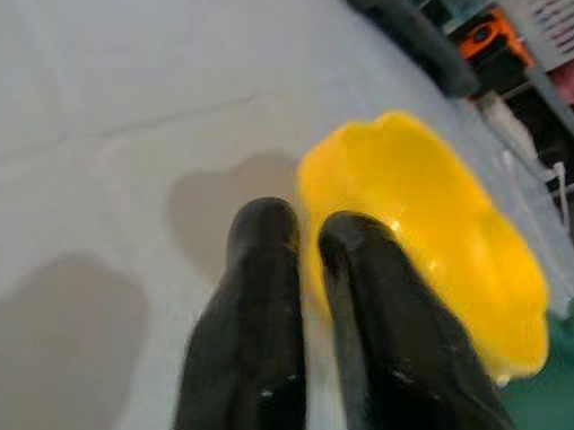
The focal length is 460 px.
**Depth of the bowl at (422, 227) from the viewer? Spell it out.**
Twenty-three centimetres

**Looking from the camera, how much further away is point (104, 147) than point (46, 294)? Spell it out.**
Three centimetres

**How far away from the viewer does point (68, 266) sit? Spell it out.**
Twelve centimetres

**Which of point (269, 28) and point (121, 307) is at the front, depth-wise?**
Point (121, 307)

